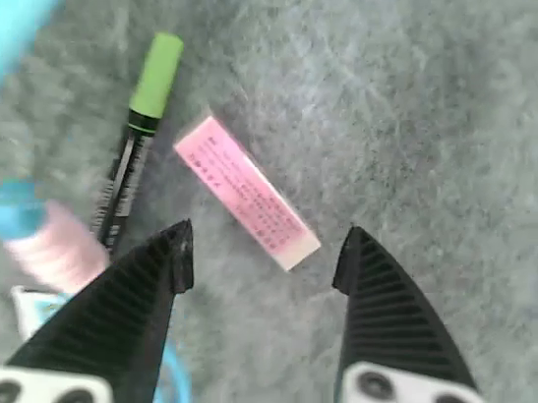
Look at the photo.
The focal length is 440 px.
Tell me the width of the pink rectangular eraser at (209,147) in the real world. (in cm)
1.7 cm
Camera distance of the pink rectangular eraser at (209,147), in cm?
15.1 cm
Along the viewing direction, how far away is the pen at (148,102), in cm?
15.2 cm
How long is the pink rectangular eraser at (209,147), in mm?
63 mm
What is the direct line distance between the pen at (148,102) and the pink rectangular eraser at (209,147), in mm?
26 mm
